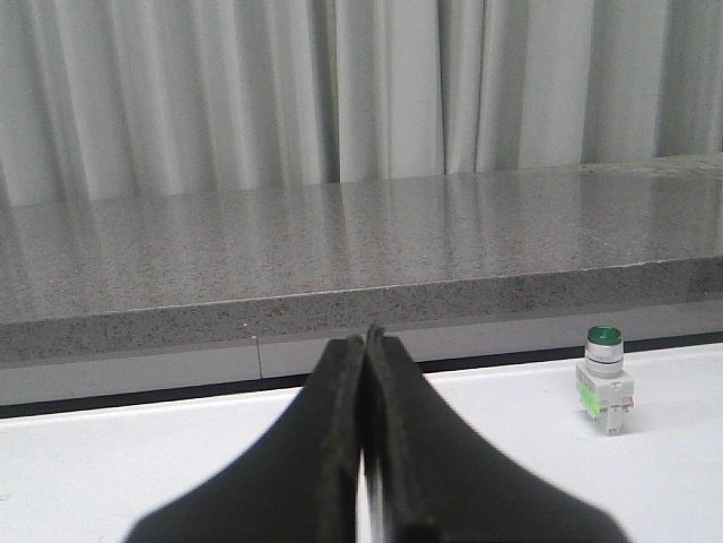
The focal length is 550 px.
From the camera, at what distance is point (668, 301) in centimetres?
54.8

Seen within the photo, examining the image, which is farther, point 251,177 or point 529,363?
point 251,177

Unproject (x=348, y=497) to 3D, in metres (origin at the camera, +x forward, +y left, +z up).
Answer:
(0.077, 0.002, -0.035)

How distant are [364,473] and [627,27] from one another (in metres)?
1.238

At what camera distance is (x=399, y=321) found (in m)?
0.531

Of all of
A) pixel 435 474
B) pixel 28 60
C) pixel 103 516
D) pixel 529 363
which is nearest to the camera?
pixel 435 474

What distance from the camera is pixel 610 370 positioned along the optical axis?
0.429m

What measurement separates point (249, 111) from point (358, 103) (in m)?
0.211

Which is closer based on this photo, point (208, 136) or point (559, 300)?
point (559, 300)

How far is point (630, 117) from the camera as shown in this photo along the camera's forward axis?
1171 mm

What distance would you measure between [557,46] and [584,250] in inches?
26.98

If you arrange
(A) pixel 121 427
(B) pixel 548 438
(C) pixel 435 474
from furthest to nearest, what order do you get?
(A) pixel 121 427 → (B) pixel 548 438 → (C) pixel 435 474

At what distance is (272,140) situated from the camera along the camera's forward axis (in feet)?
3.637

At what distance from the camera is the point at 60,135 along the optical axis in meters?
1.077

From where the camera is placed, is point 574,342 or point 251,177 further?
point 251,177

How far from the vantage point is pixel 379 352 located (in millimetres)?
114

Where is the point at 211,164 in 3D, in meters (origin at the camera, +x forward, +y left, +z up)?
(1.116, 0.303, 0.164)

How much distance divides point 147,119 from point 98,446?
0.742 m

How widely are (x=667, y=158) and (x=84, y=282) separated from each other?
1.008 m

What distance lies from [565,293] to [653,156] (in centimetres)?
78.9

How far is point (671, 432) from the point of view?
0.432 metres

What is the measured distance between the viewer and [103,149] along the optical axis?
1.076 metres

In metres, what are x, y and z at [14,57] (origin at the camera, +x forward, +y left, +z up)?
(1.017, 0.635, 0.345)
